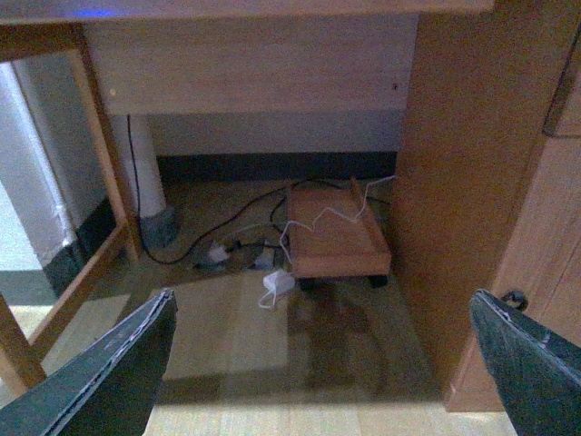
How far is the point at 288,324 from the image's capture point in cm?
83.9

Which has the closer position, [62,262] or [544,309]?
[544,309]

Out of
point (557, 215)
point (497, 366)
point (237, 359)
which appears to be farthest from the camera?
point (237, 359)

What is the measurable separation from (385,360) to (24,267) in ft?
2.77

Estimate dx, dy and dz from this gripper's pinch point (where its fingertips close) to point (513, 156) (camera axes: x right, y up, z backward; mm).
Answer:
(271, 105, -349)

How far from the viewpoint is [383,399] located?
0.68m

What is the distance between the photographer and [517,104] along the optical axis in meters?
0.44

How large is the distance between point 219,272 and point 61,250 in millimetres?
399

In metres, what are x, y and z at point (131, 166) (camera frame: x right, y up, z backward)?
(-0.448, 0.157, -1.012)

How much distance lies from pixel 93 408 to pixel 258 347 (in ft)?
2.48

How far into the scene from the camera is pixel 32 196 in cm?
82.3

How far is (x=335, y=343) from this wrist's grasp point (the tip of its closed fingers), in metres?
0.73

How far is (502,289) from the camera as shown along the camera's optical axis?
496 millimetres

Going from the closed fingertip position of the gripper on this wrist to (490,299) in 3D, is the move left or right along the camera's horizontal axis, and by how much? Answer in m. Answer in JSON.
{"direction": "right", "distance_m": 0.045}

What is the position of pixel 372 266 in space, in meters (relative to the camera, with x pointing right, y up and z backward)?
(0.208, -0.112, -0.918)

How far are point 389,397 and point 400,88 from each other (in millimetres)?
666

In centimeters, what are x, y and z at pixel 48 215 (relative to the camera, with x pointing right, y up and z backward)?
(-58.6, 1.6, -86.7)

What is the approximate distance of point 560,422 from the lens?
0.07 metres

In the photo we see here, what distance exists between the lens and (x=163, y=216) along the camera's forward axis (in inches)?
43.71

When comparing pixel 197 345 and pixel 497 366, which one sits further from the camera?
pixel 197 345

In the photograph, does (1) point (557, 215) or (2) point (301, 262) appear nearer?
(1) point (557, 215)

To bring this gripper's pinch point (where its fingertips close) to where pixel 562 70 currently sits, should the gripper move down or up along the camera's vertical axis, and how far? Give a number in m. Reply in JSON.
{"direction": "up", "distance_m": 0.181}

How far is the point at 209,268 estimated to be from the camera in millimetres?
1020

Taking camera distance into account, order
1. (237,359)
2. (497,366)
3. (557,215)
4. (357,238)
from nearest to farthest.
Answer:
(497,366) → (557,215) → (237,359) → (357,238)

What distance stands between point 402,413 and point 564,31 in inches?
24.26

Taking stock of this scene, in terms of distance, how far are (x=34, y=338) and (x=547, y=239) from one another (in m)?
0.92

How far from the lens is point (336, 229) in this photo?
3.548 feet
